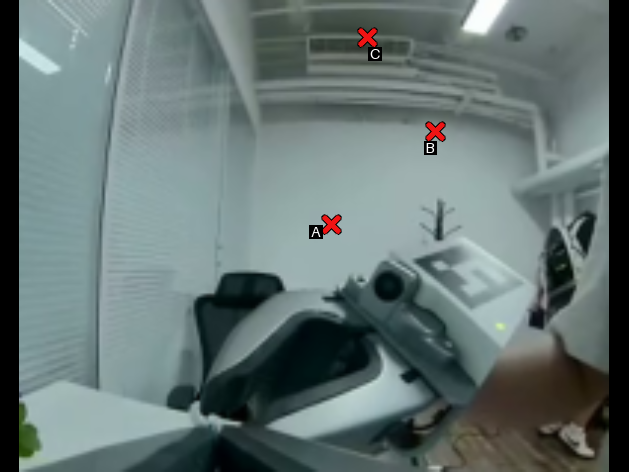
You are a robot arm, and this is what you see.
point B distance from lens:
3.20 m
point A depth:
2.95 m
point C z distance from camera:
2.36 m
